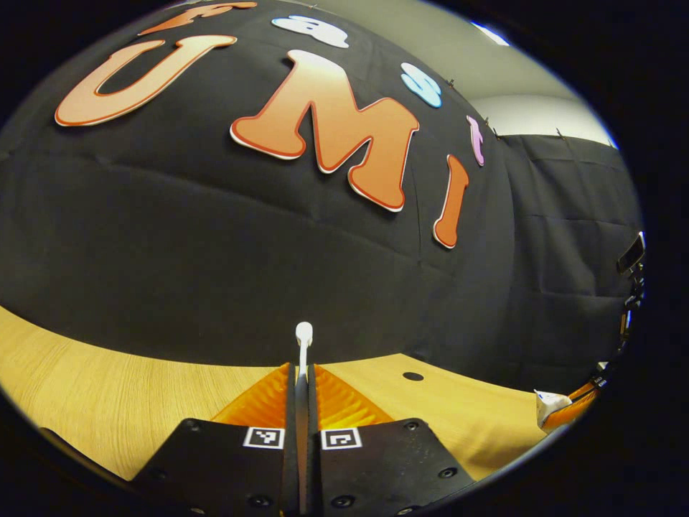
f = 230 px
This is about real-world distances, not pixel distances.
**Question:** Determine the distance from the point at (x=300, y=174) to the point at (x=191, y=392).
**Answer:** 42.4 cm.

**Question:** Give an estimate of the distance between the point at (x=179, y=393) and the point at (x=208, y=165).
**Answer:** 37.7 cm.

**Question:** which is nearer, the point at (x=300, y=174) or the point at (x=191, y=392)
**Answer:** The point at (x=191, y=392).

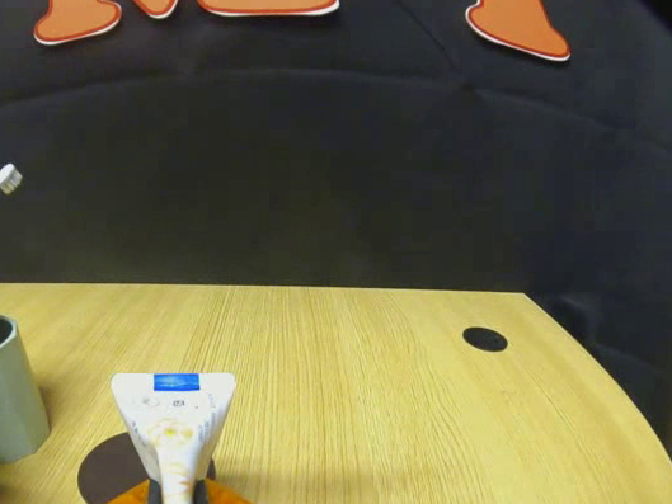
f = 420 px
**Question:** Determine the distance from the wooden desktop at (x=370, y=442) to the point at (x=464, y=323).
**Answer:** 23.1 cm.

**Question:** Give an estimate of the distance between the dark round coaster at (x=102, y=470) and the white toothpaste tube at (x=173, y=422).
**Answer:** 14.0 cm.

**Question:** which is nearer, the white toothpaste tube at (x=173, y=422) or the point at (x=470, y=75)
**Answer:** The white toothpaste tube at (x=173, y=422).

